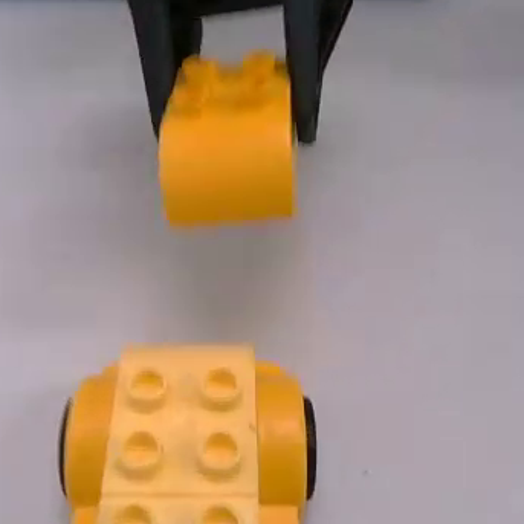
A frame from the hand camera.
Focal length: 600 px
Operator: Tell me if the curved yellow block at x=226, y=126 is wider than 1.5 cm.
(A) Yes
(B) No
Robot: A
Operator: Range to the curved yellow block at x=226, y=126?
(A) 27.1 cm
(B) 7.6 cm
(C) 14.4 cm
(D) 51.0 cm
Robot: C
